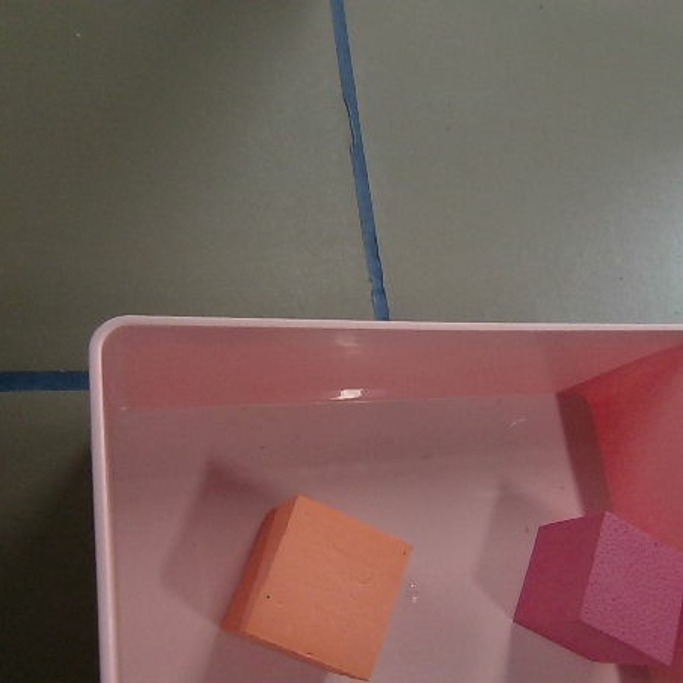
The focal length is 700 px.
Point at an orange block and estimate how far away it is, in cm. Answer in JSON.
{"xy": [315, 594], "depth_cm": 30.7}
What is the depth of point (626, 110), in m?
0.596
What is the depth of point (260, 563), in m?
0.328
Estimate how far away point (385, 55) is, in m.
0.507
